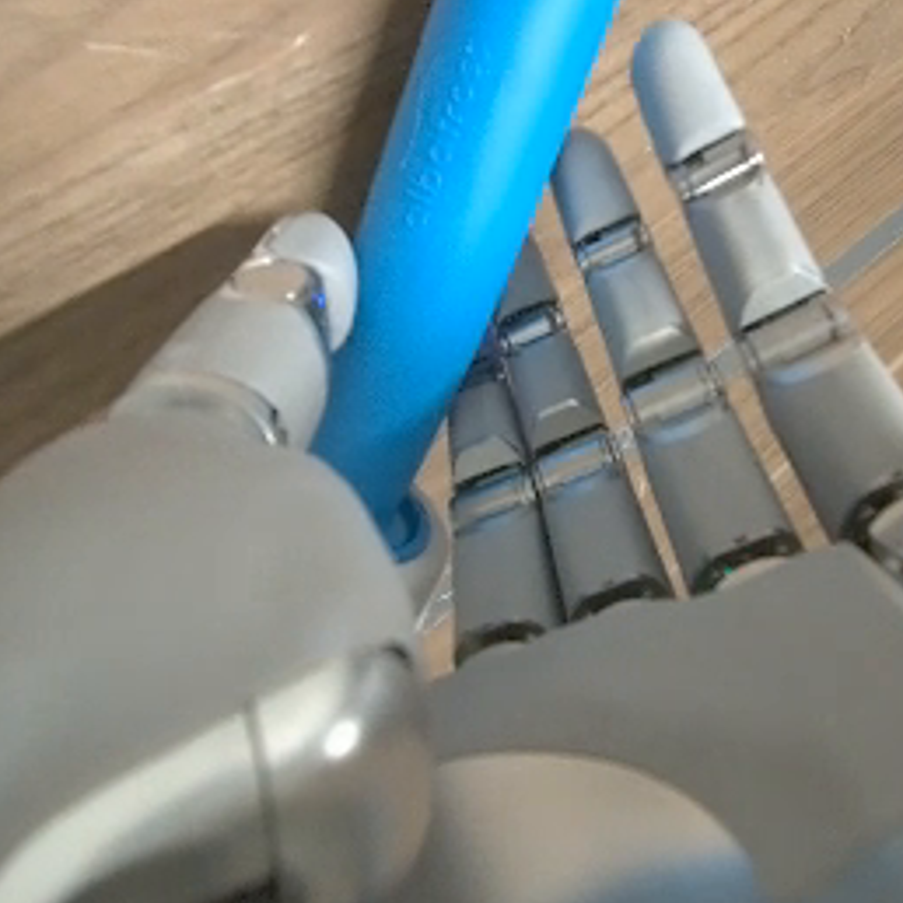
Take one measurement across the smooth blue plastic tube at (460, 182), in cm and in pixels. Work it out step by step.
True size: about 2.6 cm
Endpoints: (383, 153), (533, 210)
Size in the image = sqrt((533 - 383)^2 + (210 - 153)^2) = 160 px
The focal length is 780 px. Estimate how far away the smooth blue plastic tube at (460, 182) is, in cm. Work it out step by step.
Distance from the camera = focal length * true size / size in the image = 780 * 2.6 / 160 = 12.7 cm
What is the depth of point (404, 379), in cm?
12.8
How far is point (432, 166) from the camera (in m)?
0.123
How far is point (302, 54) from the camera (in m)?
0.140
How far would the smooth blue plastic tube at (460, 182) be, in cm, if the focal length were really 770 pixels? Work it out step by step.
Distance from the camera = focal length * true size / size in the image = 770 * 2.6 / 160 = 12.5 cm
